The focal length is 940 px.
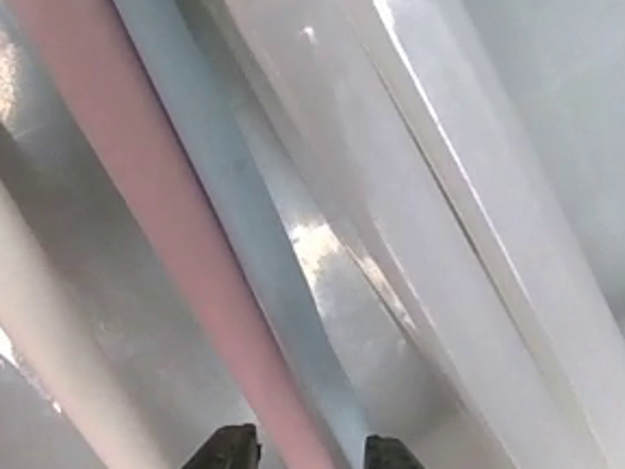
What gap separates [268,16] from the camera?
3.87 inches

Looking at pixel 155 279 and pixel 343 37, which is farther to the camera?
pixel 155 279

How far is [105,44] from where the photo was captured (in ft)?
0.495

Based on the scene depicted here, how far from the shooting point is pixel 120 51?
0.498ft

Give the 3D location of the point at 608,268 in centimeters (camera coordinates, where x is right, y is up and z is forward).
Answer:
(6.5, -0.8, 20.7)

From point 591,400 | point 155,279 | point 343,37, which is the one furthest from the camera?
point 155,279

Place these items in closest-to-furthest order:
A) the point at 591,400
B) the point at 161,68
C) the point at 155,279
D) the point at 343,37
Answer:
the point at 343,37 → the point at 591,400 → the point at 161,68 → the point at 155,279

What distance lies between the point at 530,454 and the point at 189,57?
3.08 inches

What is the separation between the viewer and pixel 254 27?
0.325ft

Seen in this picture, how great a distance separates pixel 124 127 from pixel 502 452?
0.255 feet

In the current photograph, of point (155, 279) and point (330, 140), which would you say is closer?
point (330, 140)

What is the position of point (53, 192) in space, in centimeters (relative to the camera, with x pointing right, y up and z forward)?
(-4.8, 0.7, 17.7)

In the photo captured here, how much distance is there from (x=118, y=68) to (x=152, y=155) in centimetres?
1.4

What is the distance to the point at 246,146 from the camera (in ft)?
0.510

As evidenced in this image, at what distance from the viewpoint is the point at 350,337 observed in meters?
0.200

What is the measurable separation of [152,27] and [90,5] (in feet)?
0.037

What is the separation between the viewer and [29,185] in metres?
0.176

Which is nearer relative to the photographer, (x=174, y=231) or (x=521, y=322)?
(x=521, y=322)

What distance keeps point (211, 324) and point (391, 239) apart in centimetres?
5.7

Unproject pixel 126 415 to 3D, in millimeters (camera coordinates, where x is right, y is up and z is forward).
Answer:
(-33, -32, 165)

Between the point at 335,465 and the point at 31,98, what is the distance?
84 mm

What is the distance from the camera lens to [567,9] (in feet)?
0.607

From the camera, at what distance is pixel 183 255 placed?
0.512ft
